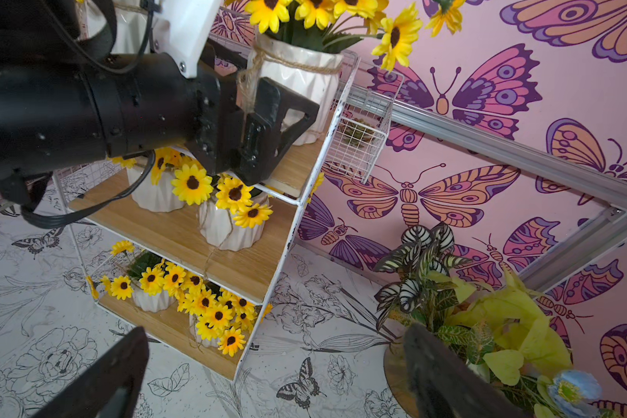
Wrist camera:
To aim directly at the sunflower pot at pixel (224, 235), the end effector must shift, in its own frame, down.
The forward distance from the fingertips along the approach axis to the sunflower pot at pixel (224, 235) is 21 centimetres.
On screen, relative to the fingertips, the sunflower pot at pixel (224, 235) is higher.
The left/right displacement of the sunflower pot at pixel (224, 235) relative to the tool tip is 7 centimetres left.
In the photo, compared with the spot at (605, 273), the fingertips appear lower.
